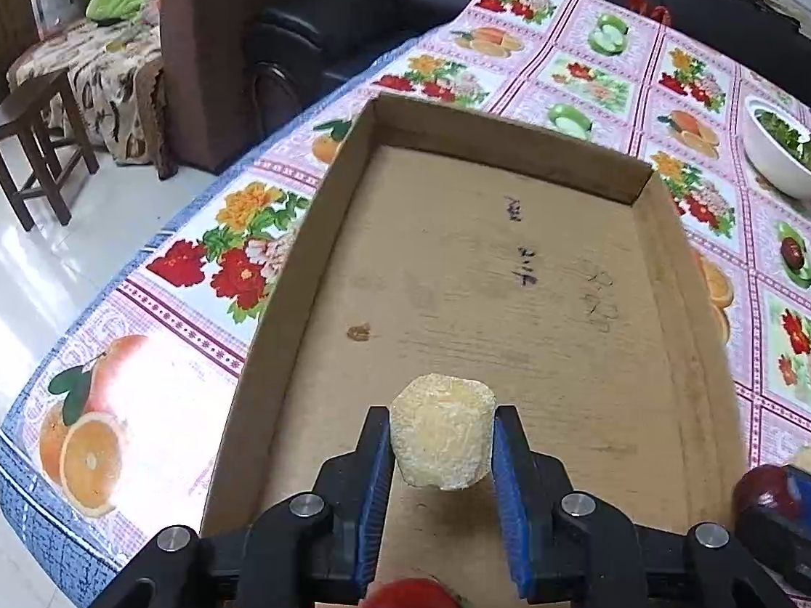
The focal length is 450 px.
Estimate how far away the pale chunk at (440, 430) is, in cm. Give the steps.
True size ≈ 3.0 cm
Edges: (436, 486), (445, 375)
Size in pixels = √((445 - 436)² + (486 - 375)²) = 111 px
Distance from the camera = focal length × true size / size in pixels = 450 × 3.0 / 111 = 12.2 cm
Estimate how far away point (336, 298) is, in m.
0.215
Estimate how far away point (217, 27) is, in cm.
98.8
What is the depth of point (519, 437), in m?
0.104
